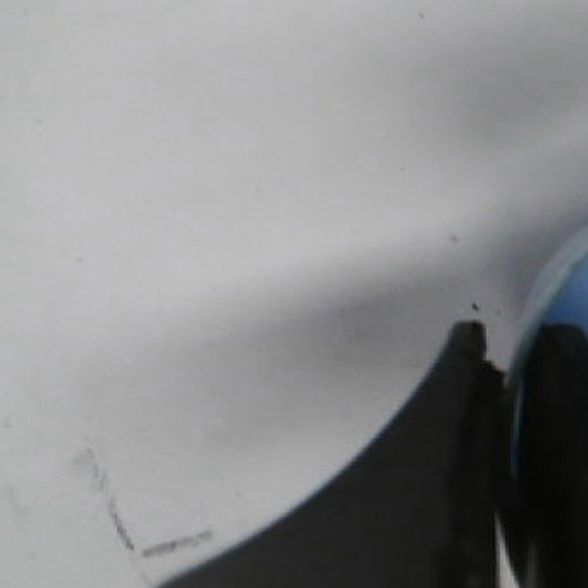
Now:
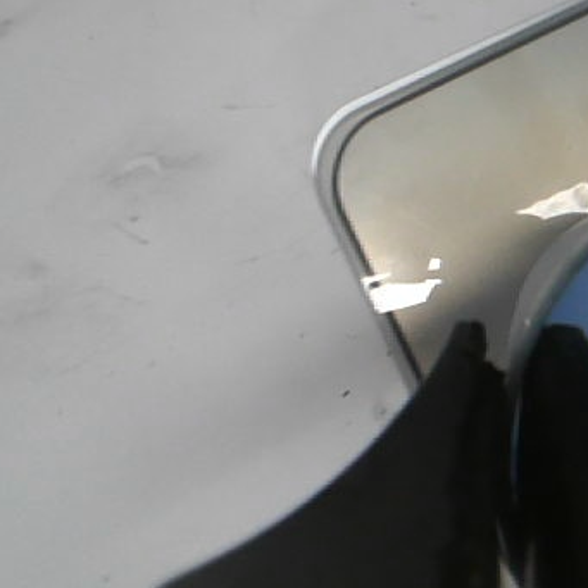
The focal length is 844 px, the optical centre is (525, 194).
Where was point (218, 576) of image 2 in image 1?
on the gripper
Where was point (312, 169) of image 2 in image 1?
out of view
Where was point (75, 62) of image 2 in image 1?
out of view
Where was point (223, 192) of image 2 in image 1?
out of view
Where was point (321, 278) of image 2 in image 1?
out of view
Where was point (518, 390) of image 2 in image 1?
on the gripper
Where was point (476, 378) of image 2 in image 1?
on the gripper
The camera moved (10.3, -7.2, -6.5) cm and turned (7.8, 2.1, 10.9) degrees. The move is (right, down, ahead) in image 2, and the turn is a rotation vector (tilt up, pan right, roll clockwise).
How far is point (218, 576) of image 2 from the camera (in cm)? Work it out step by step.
Match in image 1: it moves with the camera, so can't triangulate
Depth by eye ≈ 5.9 cm
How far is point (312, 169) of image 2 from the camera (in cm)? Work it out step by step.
Match in image 1: out of view, so can't triangulate
Depth by eye ≈ 26.0 cm
